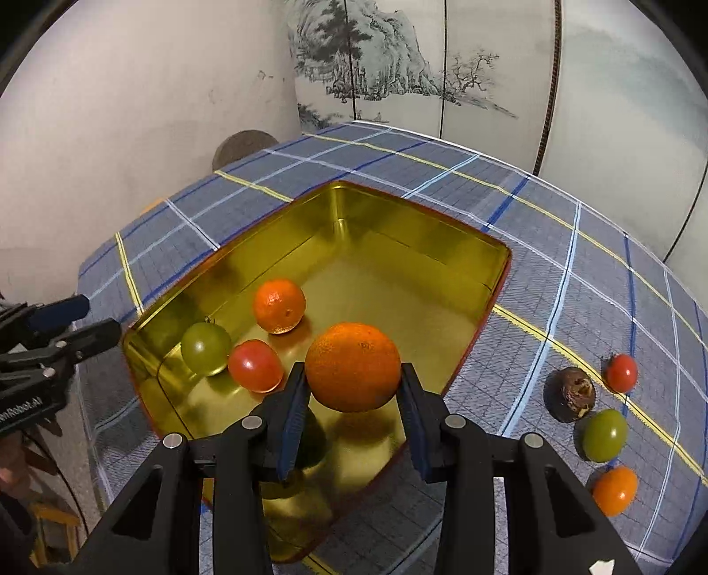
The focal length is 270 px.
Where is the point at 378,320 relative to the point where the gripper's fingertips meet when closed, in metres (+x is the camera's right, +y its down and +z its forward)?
(0.018, -0.022, 0.067)

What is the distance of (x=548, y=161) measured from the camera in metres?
0.541

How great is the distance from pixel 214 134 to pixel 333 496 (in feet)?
5.589

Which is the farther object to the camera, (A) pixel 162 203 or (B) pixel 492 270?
(A) pixel 162 203

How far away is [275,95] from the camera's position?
128.7 centimetres

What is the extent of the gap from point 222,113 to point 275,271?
155.3 cm

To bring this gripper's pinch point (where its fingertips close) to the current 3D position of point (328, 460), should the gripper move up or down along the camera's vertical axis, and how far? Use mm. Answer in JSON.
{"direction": "down", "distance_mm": 55}

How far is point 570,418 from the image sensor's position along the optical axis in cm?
12.3

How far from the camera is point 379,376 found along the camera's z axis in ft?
0.327

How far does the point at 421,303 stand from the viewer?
0.204m

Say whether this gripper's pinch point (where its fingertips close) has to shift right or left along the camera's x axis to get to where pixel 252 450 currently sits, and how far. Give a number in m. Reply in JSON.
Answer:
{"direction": "left", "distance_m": 0.030}

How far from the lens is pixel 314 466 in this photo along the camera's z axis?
0.438ft

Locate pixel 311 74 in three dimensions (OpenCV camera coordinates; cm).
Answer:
(-22.6, -126.9, 112.2)

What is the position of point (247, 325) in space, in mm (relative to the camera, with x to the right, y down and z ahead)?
(-80, 20, 199)

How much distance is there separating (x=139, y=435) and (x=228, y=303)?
0.136 meters

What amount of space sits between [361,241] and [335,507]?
217 mm

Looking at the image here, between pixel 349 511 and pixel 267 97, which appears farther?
pixel 267 97

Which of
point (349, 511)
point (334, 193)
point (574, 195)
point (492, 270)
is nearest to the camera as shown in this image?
point (349, 511)

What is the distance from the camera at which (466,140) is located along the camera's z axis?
32.08 inches

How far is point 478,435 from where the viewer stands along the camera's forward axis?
0.066 meters

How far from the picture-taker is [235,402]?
0.160m

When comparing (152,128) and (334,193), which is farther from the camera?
(152,128)

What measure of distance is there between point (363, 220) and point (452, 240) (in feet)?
0.297

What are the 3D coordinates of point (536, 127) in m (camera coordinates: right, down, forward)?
(0.522, -0.488, 0.517)

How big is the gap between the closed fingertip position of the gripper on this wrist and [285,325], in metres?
0.071

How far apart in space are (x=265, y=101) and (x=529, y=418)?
184.4 centimetres

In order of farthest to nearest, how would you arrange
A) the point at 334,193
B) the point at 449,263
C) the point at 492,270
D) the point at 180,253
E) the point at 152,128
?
1. the point at 152,128
2. the point at 180,253
3. the point at 334,193
4. the point at 449,263
5. the point at 492,270
